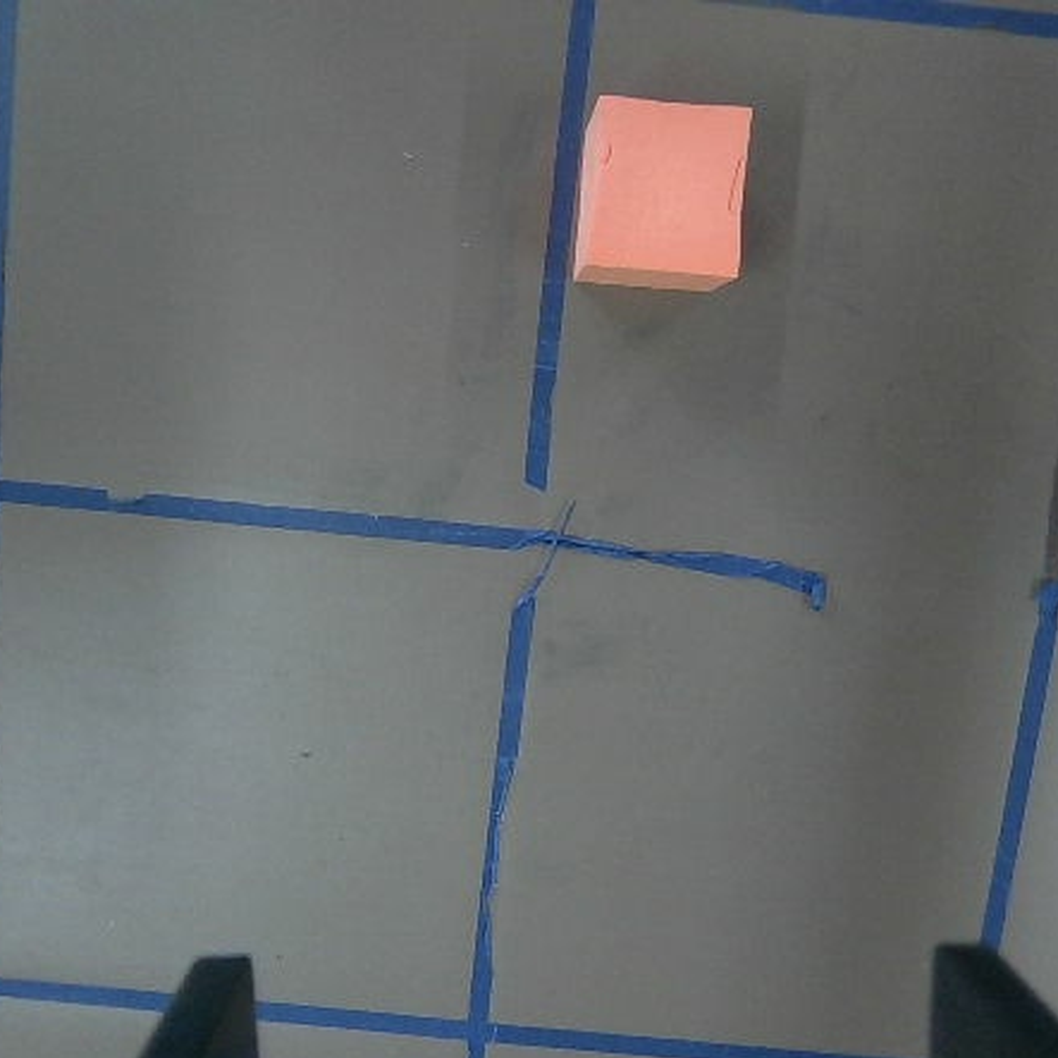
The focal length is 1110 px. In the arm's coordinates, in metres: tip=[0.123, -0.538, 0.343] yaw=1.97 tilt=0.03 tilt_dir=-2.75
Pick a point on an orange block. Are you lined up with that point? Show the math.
Orange block: pixel (660, 192)
Where the gripper would land: (533, 638)
Gap right in the image ≈ 0.051 m
Gap up in the image ≈ 0.180 m
Image right, in the arm's axes = (cos(yaw), sin(yaw)) = (cos(1.97), sin(1.97)) = (-0.389, 0.921)
Image up, in the arm's axes = (-sin(yaw), cos(yaw)) = (-0.921, -0.389)
Move = gap right × image right + gap up × image up = 0.051 × (-0.389, 0.921) + 0.180 × (-0.921, -0.389) = (-0.186, -0.023) m
Goal = tip + move = (0.123, -0.538) + (-0.186, -0.023) = (-0.063, -0.561) m
Distance to move = √((-0.186)² + (-0.023)²) = 0.187 m
Lined up (within 0.02 m)? 0.187 ≥ 0.02, so no
